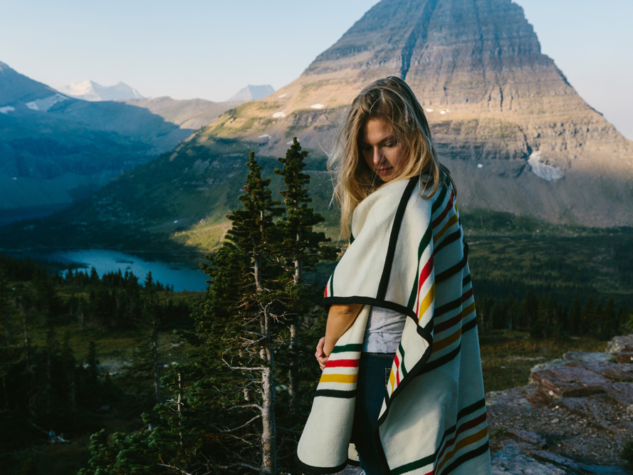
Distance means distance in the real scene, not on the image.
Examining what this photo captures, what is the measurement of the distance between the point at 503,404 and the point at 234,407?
10919mm

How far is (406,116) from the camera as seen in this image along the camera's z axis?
6.75 ft

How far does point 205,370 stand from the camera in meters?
10.5

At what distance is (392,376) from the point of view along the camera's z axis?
74.1 inches

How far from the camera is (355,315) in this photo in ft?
6.47

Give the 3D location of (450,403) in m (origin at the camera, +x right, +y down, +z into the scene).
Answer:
(0.70, 0.87, 1.97)

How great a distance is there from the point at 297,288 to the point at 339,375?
8.07 metres

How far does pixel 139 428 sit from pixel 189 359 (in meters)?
24.8

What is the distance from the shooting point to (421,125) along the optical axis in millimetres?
2102

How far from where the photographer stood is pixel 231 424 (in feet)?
34.2

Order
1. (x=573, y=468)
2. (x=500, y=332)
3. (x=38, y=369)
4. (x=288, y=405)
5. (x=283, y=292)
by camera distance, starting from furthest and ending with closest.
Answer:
1. (x=500, y=332)
2. (x=38, y=369)
3. (x=288, y=405)
4. (x=283, y=292)
5. (x=573, y=468)

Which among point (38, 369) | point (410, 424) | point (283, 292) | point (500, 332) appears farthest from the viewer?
point (500, 332)

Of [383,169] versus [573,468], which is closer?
[383,169]

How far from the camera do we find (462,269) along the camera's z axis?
2.02 meters

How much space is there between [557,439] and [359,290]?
38.9 ft

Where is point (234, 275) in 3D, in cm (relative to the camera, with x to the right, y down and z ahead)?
(-231, 108, 1046)

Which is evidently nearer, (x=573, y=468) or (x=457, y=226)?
(x=457, y=226)

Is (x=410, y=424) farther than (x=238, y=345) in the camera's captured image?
No

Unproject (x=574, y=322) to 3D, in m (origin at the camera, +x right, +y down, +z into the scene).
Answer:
(47.22, 15.47, 69.55)

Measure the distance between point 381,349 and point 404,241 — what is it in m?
0.60

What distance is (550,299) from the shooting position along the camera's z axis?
7522 cm

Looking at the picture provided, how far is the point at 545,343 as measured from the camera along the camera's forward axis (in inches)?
2062

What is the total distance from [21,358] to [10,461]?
1409cm
